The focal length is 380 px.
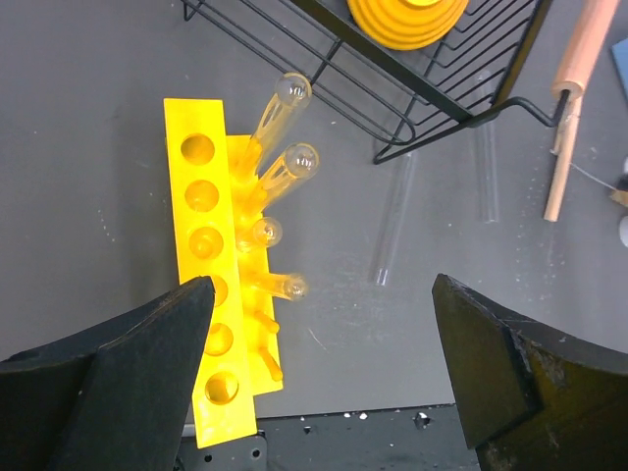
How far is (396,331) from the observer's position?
39.2cm

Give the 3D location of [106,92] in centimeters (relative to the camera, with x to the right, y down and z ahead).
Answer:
(-18.1, -12.2, 32.4)

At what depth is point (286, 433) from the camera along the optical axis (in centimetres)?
34.6

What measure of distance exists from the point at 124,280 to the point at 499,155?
16.65 inches

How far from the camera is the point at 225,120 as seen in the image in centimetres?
35.4

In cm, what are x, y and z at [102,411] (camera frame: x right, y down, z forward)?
(-4.4, 3.5, 7.7)

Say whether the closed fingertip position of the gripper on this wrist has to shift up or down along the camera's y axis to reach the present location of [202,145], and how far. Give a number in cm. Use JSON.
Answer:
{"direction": "up", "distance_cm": 8.2}

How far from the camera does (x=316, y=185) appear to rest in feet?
1.239

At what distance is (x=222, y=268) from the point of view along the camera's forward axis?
25.5 cm

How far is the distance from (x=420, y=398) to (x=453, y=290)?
312 millimetres

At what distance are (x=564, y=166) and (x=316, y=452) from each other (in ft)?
1.418

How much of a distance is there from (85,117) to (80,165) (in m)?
0.041

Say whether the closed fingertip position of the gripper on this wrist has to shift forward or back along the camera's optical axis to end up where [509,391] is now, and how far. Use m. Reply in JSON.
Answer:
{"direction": "back", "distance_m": 0.062}

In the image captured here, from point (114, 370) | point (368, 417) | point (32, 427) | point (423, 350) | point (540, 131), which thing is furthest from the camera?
point (540, 131)

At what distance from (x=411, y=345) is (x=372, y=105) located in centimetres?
25.4

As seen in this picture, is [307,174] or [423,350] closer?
[307,174]

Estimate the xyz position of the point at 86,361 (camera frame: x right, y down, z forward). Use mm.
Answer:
(-44, 24, 72)

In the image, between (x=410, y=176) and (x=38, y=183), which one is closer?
(x=38, y=183)

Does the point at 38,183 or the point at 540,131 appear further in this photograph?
the point at 540,131

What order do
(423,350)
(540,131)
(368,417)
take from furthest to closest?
(540,131), (423,350), (368,417)

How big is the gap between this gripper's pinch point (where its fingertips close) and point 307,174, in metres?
0.059

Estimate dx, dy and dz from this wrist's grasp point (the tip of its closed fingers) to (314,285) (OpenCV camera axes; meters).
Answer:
(-0.005, 0.028, 0.219)

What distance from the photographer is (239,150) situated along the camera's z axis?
341mm

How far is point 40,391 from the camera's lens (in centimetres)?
6.0

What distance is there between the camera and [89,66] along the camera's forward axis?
0.321m

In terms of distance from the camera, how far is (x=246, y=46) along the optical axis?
1.198 feet
